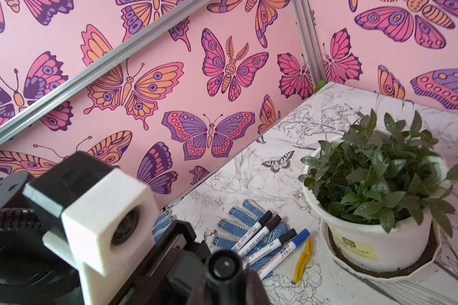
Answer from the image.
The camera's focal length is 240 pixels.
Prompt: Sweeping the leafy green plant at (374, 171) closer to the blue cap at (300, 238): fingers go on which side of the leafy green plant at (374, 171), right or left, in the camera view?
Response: Right.

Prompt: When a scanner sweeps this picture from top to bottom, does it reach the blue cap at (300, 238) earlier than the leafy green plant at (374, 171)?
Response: No.

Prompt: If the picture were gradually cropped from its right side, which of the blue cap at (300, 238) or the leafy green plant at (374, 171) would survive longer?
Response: The blue cap.

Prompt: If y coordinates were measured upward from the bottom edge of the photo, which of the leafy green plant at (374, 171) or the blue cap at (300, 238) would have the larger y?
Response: The leafy green plant.

